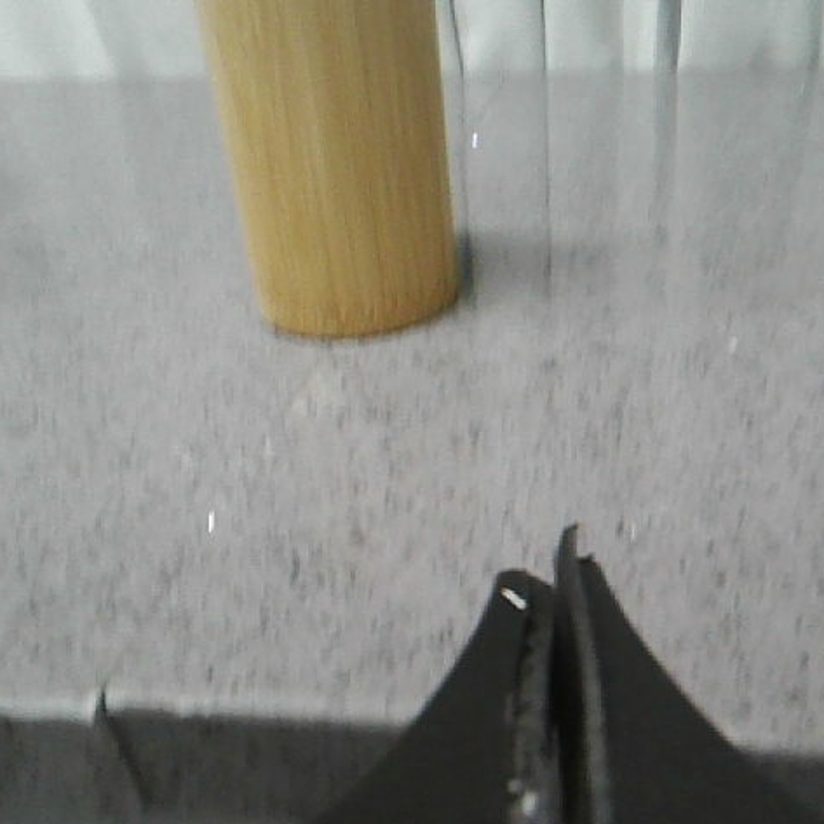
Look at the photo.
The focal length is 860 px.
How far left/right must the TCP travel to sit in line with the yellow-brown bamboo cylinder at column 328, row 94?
Left by 2.8 inches
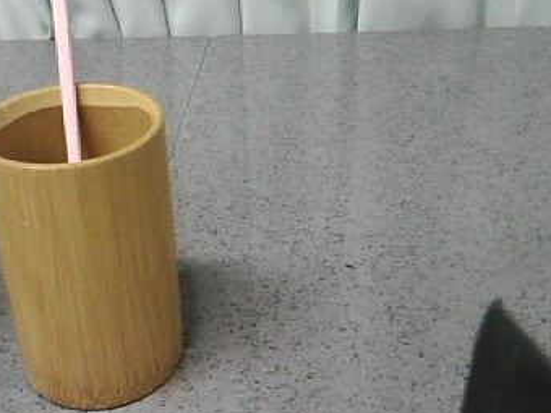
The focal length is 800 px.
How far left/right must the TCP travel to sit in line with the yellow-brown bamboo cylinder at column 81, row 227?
Left by 1.8 inches
